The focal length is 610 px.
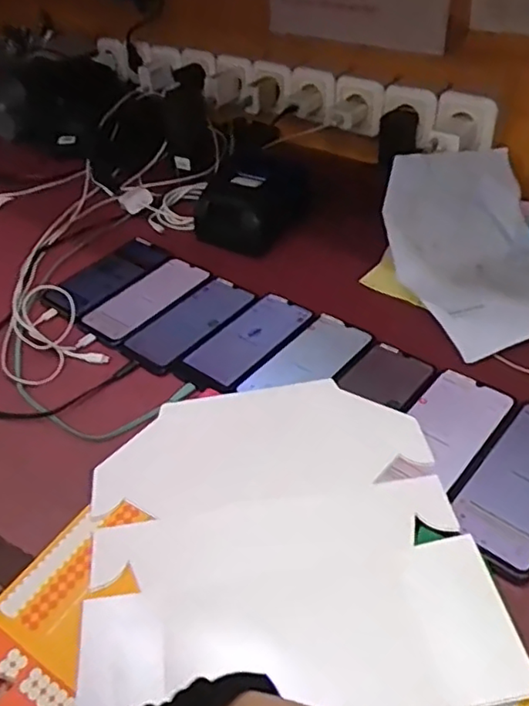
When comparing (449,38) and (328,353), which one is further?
(449,38)

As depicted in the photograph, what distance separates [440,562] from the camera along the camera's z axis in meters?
0.447

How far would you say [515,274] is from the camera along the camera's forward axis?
2.382ft

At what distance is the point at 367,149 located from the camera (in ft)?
3.410

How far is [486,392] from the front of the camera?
59.6 cm

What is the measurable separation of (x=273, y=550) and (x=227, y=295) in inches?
14.19

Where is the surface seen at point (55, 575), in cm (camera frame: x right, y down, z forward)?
(-15.7, 16.7, 45.8)

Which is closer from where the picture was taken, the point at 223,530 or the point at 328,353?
the point at 223,530

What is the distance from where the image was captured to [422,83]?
0.836 metres

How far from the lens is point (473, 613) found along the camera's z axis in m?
0.416

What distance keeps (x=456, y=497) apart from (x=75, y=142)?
0.906 metres

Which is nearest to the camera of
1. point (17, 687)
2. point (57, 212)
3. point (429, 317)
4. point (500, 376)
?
point (17, 687)

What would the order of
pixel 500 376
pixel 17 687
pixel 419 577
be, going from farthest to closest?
pixel 500 376
pixel 419 577
pixel 17 687

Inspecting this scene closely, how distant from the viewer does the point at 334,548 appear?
46.9cm

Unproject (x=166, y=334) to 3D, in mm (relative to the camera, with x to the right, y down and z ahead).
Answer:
(-115, -22, 718)

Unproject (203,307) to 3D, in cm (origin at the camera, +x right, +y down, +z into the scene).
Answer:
(-7.5, -5.5, 74.1)

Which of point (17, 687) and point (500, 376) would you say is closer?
point (17, 687)

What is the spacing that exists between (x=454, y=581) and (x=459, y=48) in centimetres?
67.4

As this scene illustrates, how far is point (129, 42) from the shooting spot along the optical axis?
1092 millimetres

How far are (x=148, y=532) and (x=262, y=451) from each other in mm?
113

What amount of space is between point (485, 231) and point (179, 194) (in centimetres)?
46.1

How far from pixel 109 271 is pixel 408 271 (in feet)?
1.252

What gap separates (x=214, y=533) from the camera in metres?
0.478
